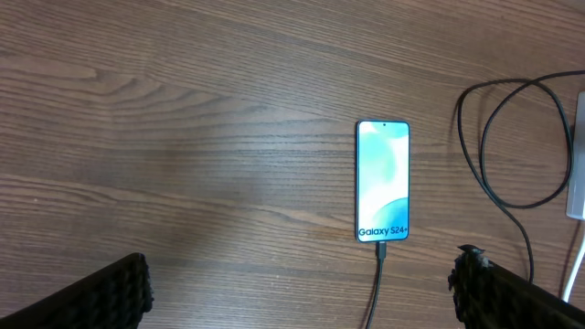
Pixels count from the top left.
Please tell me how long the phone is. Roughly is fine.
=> It comes to about 16 cm.
